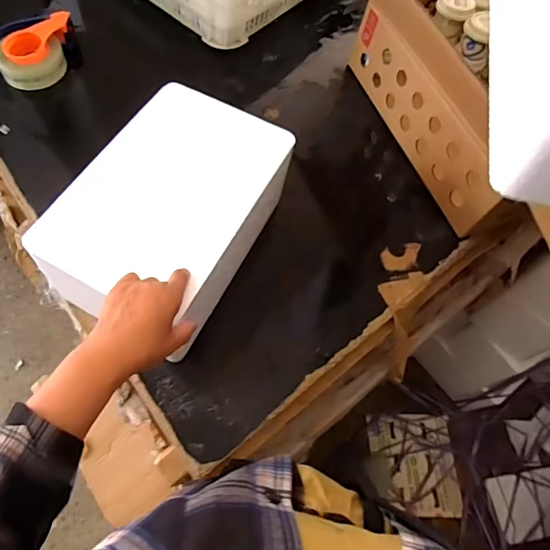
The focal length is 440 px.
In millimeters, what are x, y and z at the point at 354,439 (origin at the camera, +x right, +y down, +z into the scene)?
(235, 499, 1439)

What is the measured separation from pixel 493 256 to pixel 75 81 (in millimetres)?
966

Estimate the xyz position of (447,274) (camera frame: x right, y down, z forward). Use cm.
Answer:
(28.5, -0.5, 77.4)

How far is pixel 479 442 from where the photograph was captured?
1.432 metres

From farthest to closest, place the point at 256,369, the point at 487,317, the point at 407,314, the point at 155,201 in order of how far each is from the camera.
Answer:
the point at 487,317
the point at 407,314
the point at 256,369
the point at 155,201

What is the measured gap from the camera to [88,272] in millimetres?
495

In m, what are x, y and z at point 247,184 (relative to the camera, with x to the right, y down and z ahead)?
(-0.039, -0.127, 0.595)

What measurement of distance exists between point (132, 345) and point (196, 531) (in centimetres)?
20.8

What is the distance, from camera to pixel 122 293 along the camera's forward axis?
0.460 metres

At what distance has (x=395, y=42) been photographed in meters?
0.762

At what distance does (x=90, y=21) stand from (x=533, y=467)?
6.129 ft

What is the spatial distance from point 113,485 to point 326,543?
3.909ft

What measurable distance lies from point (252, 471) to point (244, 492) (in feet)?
0.067

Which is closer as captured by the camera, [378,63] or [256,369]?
[256,369]

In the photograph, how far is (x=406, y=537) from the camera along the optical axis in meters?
0.297

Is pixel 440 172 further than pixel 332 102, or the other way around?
pixel 332 102

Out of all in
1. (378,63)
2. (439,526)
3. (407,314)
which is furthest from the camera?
(439,526)

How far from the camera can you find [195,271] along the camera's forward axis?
1.728 feet

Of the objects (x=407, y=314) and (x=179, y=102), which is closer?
(x=179, y=102)

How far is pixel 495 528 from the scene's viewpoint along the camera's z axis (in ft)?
4.438

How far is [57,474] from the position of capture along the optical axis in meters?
0.375

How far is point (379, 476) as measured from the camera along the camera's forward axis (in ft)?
4.550

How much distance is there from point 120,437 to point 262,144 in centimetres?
103.9
